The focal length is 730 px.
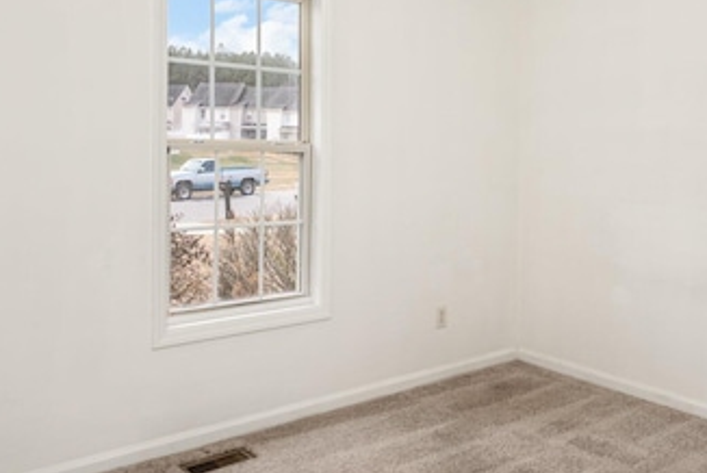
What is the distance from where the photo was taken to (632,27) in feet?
13.2

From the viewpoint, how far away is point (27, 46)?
9.42ft

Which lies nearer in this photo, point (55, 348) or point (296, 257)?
point (55, 348)

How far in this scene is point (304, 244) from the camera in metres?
3.93

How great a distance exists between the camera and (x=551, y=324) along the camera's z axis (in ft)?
15.2

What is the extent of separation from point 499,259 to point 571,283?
48 cm

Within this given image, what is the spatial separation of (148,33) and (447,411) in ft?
7.87

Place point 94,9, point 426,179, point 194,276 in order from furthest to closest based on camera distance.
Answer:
point 426,179 > point 194,276 > point 94,9

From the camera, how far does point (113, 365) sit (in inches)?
127

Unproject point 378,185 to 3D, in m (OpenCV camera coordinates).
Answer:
(0.14, -0.29, 4.06)

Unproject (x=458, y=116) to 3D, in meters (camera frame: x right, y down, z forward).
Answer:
(0.64, -0.74, 4.38)

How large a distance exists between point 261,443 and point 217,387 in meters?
0.33

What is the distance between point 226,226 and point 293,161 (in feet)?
1.65

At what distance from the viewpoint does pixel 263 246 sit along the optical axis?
12.4 feet

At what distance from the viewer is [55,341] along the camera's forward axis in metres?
3.07

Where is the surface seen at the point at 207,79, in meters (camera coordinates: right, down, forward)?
(-0.70, -0.76, 3.48)

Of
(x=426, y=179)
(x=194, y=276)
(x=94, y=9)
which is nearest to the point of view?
(x=94, y=9)

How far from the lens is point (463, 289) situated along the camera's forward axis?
4537mm

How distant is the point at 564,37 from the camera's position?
4386mm

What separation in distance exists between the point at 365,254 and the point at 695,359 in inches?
72.2

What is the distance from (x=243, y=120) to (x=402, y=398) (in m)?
1.74
